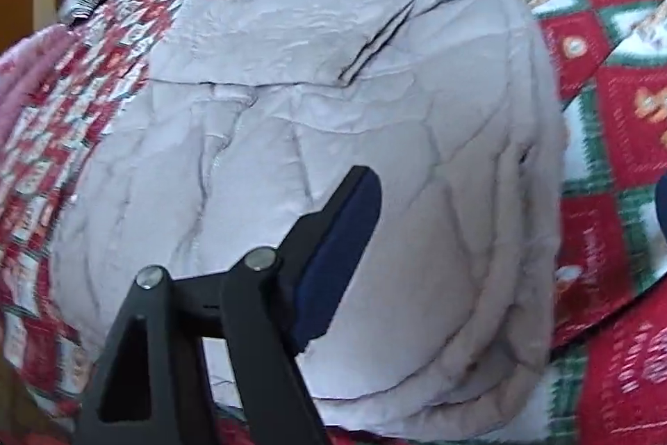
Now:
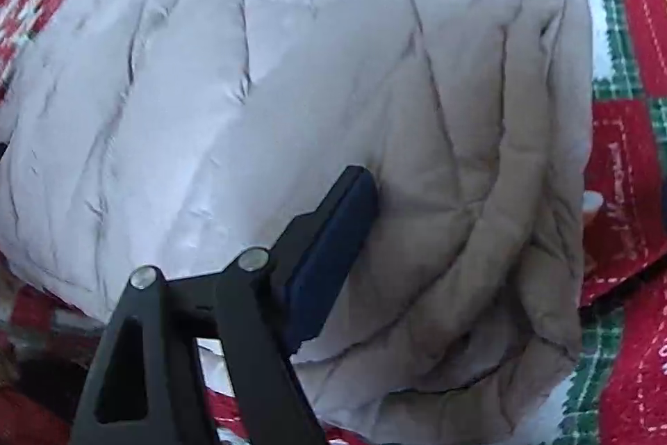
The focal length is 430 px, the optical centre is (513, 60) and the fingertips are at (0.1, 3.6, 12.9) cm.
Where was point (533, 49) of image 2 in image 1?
[516, 173]
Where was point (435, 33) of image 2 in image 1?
[448, 162]
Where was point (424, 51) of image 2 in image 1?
[442, 179]
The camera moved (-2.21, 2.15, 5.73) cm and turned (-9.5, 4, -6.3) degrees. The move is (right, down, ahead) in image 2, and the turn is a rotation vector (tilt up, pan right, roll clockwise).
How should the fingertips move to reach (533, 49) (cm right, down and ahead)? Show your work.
Same point in image 1: (516, 173)
Lens distortion: small
Without the rotation = (516, 173) rotated by (9.5, -4, 6.3) degrees = (478, 98)
Disparity in x = 478 - 533 = -55 px
Pixels from centre = 478 - 513 = -35 px
Depth = (focal length * move right - pixels from centre * move ahead) / disparity = (430 * (-2.21) - (-35) * 5.73) / (-55) = (-950.3 - (-200.55)) / (-55) = -749.75 / (-55) = 13.6 cm
Right of the camera = (x - centre x) * depth / focal length = (533 - 513) * 13.6 / 430 = 0.6 cm
Down from the camera = (y - centre y) * depth / focal length = (49 - 60) * 13.6 / 430 = -0.3 cm
From the fingertips = (right, down, depth) - fingertips = (0.6, -0.3, 13.6) - (0.1, 3.6, 12.9) = (0.5, -3.9, 0.7) cm
If I closed now, would that point be between the fingertips? no
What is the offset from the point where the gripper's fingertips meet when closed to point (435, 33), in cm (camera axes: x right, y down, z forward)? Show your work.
Same point in image 1: (448, 162)
Lens distortion: too large to triangulate
Depth by eye: about 14.6 cm
Right of the camera = (x - centre x) * depth / focal length = (435 - 513) * 14.6 / 430 = -2.6 cm
Down from the camera = (y - centre y) * depth / focal length = (33 - 60) * 14.6 / 430 = -0.9 cm
From the fingertips = (right, down, depth) - fingertips = (-2.6, -0.9, 14.6) - (0.1, 3.6, 12.9) = (-2.7, -4.5, 1.7) cm
If I closed now, would that point be between the fingertips? no
